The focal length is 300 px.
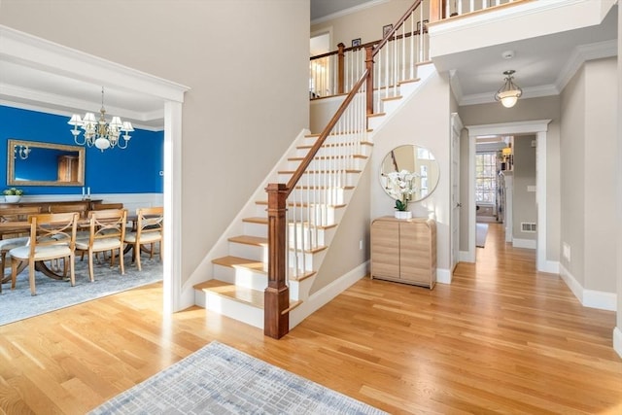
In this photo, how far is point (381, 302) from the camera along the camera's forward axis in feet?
10.5

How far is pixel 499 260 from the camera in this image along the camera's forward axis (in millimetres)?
5023

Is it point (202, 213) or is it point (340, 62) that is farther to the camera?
point (340, 62)

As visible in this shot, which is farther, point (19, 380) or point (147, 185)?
point (147, 185)

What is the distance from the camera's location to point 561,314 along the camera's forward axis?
2895 mm

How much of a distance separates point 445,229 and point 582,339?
1724 mm

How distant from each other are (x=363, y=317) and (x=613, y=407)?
1.67 m

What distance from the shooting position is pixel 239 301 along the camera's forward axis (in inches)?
107

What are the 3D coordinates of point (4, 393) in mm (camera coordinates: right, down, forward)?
(-1818, 1100, 1762)

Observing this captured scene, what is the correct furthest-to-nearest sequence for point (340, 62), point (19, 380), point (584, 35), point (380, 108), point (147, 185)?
point (147, 185), point (340, 62), point (380, 108), point (584, 35), point (19, 380)

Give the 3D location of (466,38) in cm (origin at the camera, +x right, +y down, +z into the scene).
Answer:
(163, -176, 310)

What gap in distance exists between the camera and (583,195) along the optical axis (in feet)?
10.4

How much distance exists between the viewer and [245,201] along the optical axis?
12.3 feet

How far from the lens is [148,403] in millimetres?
1699

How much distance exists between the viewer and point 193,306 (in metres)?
3.05

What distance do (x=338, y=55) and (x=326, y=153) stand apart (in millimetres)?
2656

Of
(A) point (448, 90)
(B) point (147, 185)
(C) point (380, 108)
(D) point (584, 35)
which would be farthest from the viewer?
(B) point (147, 185)

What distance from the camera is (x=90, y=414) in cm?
160

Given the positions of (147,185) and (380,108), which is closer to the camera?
(380,108)

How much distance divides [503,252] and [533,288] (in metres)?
2.28

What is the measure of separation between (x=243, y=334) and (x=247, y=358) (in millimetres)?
366

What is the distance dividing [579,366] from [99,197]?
26.4 feet

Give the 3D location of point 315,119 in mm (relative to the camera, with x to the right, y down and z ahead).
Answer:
(83, -1688, 5672)
